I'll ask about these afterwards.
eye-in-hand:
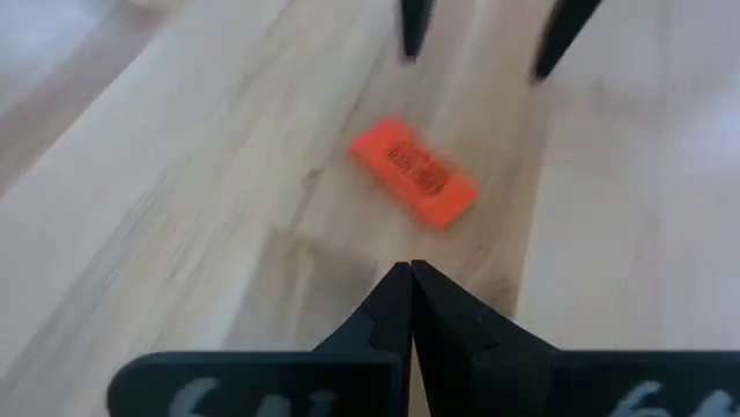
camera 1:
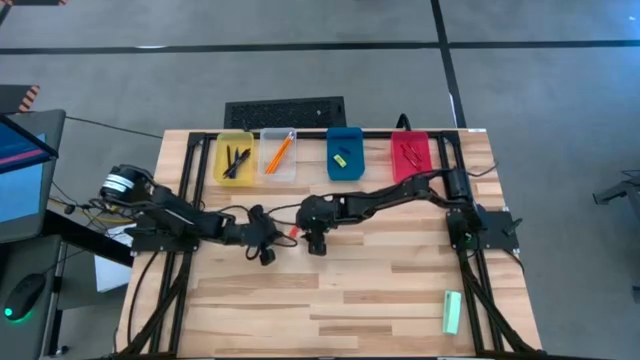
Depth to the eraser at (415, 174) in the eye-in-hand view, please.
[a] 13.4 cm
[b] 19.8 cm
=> a
